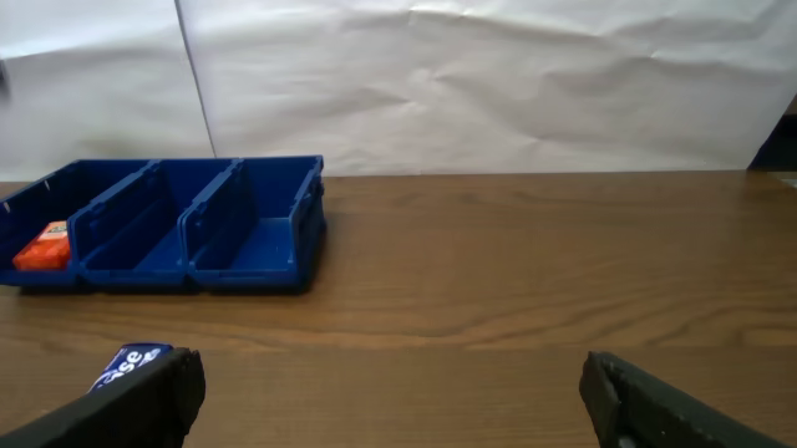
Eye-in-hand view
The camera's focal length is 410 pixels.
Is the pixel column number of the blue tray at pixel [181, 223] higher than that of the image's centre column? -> no
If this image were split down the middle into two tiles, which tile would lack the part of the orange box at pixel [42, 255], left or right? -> right
